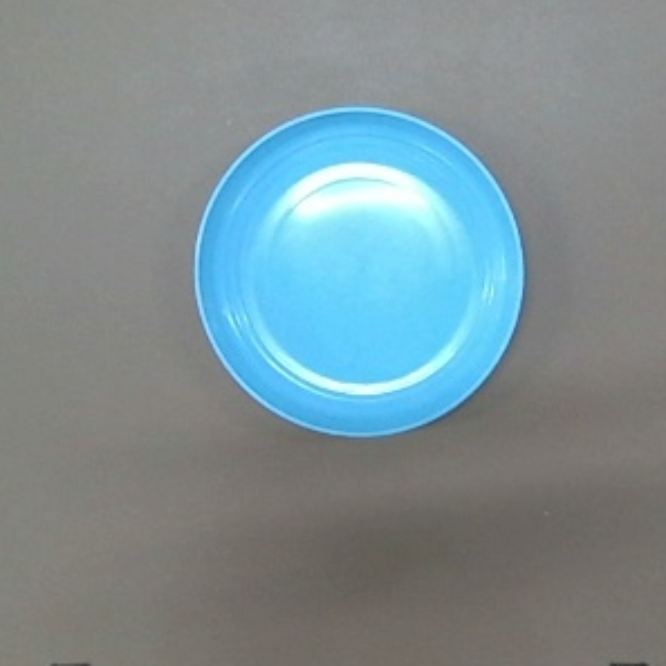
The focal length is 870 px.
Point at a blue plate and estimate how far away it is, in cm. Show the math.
Location: (359, 243)
Opposite edges: (359, 108), (359, 436)
Size in pixels = 436 - 108 = 328 px
Real size: about 19.6 cm
Depth = focal length * real size / size in pixels = 870 * 19.6 / 328 = 52.0 cm
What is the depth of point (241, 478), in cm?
56.5
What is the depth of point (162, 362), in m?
0.55
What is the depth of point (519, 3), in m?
0.52
